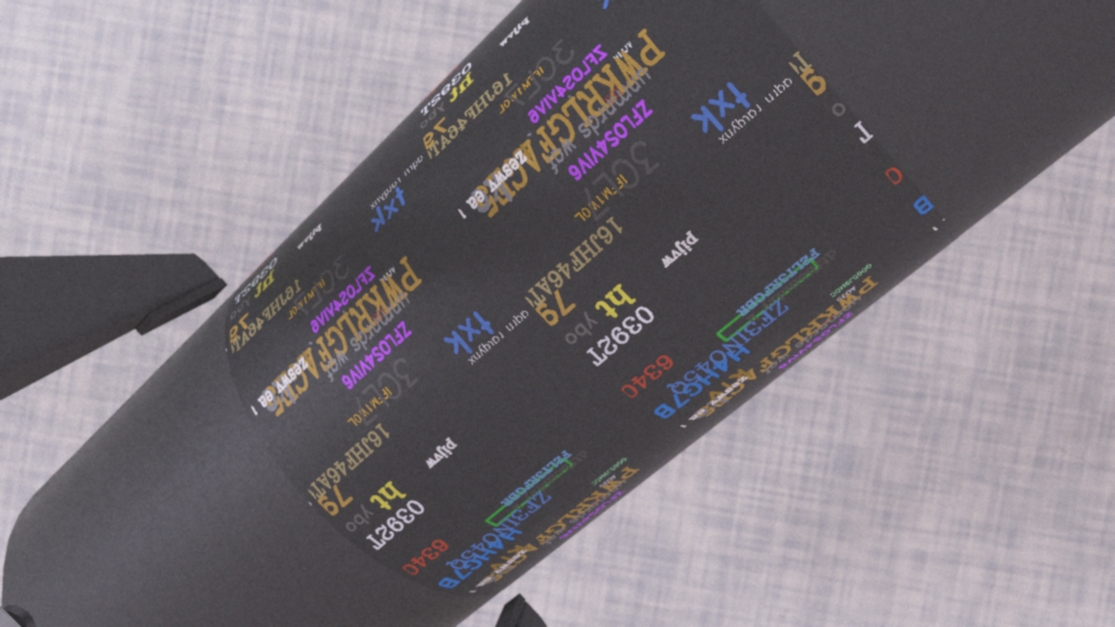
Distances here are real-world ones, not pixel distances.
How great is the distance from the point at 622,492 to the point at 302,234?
8.0 centimetres

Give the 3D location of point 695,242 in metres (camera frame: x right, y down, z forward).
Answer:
(0.022, -0.011, 0.168)

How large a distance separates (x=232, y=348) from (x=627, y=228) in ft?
0.275

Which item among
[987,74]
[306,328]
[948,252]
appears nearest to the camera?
[987,74]

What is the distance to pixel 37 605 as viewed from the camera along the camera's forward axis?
0.713 feet

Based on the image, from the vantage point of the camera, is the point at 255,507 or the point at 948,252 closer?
the point at 255,507

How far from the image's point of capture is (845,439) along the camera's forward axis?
1.344 ft

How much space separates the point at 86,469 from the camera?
223 millimetres

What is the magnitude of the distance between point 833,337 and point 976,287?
0.058 m

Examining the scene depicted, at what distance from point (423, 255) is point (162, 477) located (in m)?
0.072

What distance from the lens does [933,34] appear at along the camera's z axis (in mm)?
154

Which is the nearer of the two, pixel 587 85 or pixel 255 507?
pixel 587 85

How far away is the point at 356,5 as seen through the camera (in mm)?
405

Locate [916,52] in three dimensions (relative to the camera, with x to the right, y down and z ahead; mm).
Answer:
(53, -38, 155)

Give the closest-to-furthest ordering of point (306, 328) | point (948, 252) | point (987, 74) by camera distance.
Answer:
point (987, 74) → point (306, 328) → point (948, 252)

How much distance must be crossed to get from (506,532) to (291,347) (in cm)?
5.3

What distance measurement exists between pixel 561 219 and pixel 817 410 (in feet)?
0.865

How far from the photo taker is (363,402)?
0.610 ft

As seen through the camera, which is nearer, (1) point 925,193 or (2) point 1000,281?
(1) point 925,193

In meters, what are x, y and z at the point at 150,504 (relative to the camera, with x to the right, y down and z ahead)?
(-0.079, 0.037, 0.205)

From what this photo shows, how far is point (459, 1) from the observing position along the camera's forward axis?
1.330 feet

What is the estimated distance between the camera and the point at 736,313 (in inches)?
6.90

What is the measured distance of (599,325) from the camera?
0.573ft
